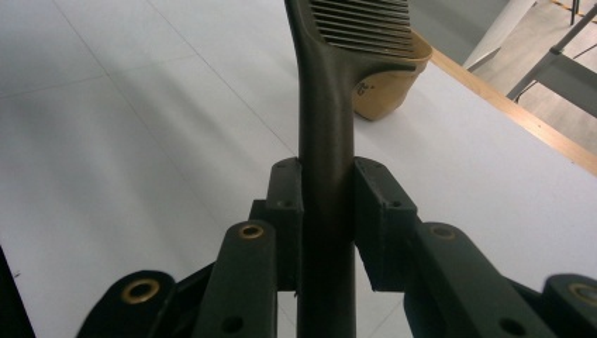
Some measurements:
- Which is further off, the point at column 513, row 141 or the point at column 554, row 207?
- the point at column 513, row 141
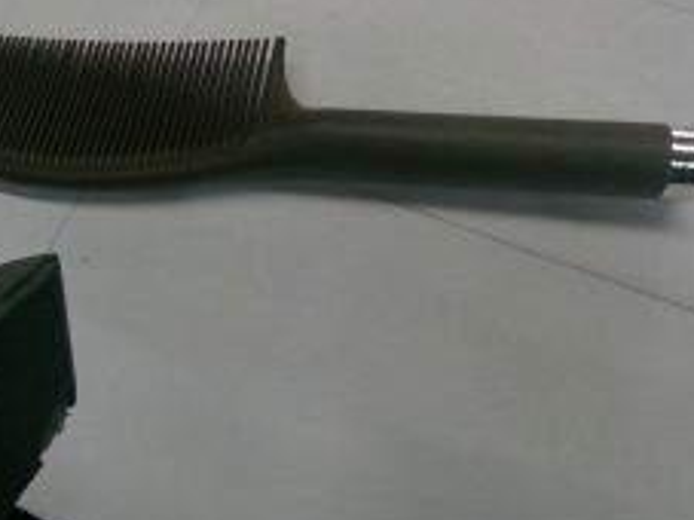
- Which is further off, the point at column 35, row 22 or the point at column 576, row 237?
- the point at column 35, row 22
